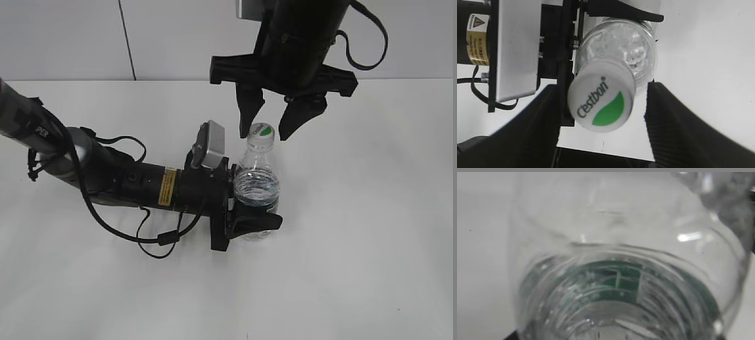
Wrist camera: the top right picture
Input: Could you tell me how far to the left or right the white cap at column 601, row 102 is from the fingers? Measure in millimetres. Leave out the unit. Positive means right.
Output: -1
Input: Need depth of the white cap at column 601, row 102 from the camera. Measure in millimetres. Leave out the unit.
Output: 116
